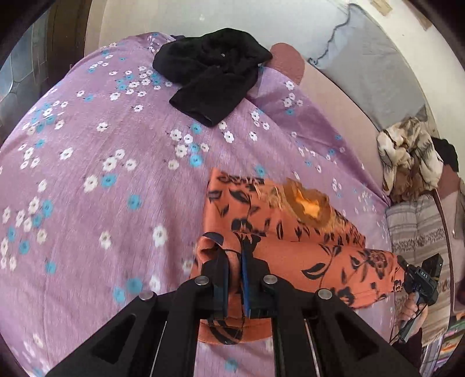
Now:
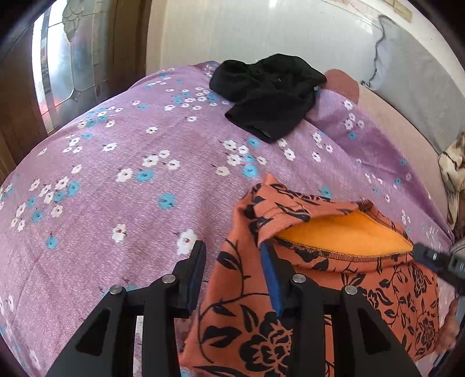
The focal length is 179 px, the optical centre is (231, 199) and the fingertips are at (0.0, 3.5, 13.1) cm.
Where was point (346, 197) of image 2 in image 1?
[279, 172]
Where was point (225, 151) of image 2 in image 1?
[173, 143]
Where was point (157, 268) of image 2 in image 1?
[144, 259]
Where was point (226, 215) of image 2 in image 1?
[182, 206]
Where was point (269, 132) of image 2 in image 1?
[211, 116]
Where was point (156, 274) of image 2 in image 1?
[144, 264]
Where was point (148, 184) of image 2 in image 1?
[115, 189]
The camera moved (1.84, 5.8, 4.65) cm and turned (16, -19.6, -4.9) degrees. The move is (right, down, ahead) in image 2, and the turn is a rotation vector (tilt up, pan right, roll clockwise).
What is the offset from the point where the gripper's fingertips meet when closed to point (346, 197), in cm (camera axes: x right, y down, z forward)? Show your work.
Same point in image 1: (279, 172)
Lens distortion: large, but it mostly cancels out here
Corrected for the turn = (279, 172) rotated by (-16, 19.6, 4.9) degrees = (355, 230)
Disparity in y = 230 - 197 = 33 px
Pixels from centre = 230 - 199 = 31 px
Depth = (focal length * move down - pixels from centre * move ahead) / disparity = (179 * 5.8 - 31 * 4.65) / 33 = (1038.2 - 144.15) / 33 = 894.05 / 33 = 27.1 cm
Right of the camera: about 20.5 cm
Down from the camera: about -0.5 cm
Offset = (right, down, depth) - fingertips = (20.5, -0.5, 27.1) - (0.0, 3.5, 13.1) = (20.5, -4.0, 14.0) cm
Between the fingers? no
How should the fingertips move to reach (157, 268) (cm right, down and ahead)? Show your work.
Same point in image 1: (144, 259)
Lens distortion: too large to triangulate
Estimated depth: about 14.2 cm
Right of the camera: about -6.7 cm
Down from the camera: about 6.2 cm
Offset = (right, down, depth) - fingertips = (-6.7, 6.2, 14.2) - (0.0, 3.5, 13.1) = (-6.7, 2.7, 1.1) cm
Between the fingers? no
